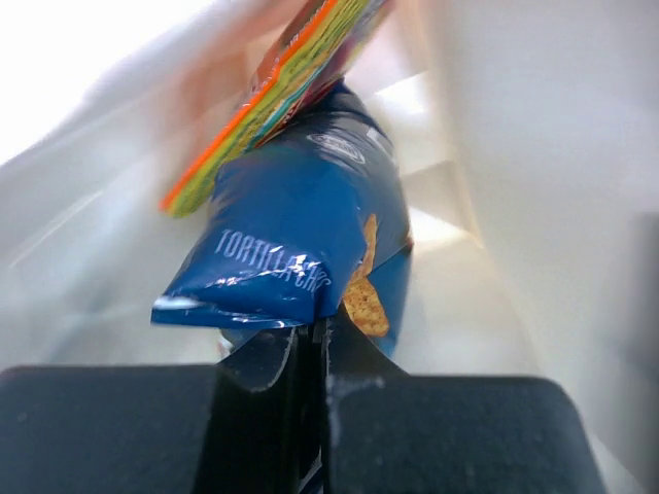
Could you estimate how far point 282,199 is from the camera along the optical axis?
0.373 feet

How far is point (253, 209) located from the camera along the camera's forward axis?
11.1 centimetres

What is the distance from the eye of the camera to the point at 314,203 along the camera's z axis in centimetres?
11.5

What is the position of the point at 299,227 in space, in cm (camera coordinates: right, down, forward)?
(-1.0, -0.6, 10.7)

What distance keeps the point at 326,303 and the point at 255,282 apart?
0.063ft

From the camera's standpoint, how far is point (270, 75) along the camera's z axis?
148mm

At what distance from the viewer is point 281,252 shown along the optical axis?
103mm

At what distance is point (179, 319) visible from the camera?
0.10m

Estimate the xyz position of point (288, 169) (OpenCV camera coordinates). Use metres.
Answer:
(-0.015, -0.025, 0.124)

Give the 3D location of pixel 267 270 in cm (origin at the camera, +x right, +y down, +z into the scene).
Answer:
(-1.7, 0.5, 10.1)

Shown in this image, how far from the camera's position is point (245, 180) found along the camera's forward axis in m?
0.12

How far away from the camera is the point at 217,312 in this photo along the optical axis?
0.10 metres

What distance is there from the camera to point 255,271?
0.331 feet
